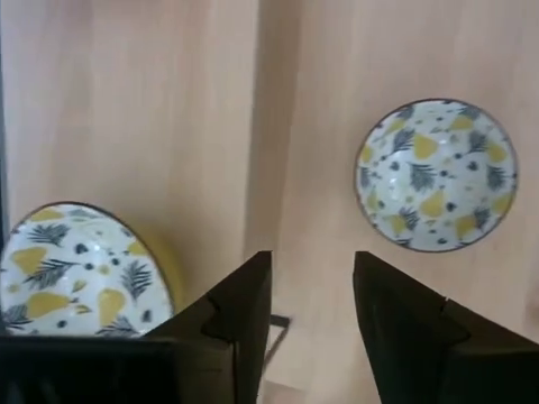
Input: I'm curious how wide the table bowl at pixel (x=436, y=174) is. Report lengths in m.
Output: Probably around 0.121 m.
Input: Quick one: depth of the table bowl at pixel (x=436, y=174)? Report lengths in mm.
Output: Roughly 332 mm.
